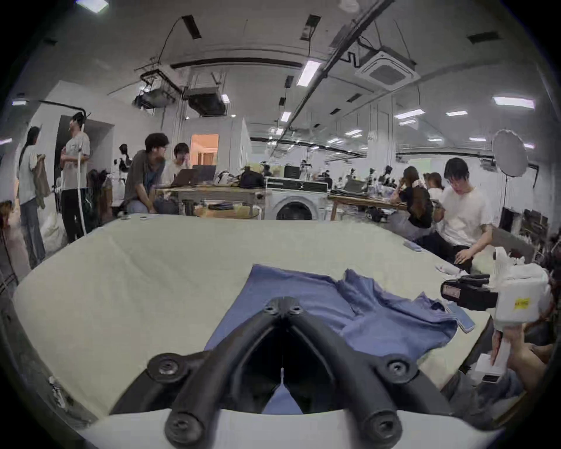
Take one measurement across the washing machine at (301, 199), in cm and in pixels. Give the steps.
Physical span ≈ 58.3 cm
Opposite edges: (265, 198), (327, 200)
Apparent span = sqrt((327 - 265)^2 + (200 - 198)^2) = 62 px
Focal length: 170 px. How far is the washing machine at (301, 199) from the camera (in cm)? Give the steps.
Depth = focal length * physical span / apparent span = 170 * 58.3 / 62 = 159.9 cm
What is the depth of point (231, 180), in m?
1.48
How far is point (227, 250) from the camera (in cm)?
61.5
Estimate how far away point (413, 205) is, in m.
1.29
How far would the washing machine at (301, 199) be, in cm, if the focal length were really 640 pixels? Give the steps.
Depth = focal length * physical span / apparent span = 640 * 58.3 / 62 = 601.8 cm
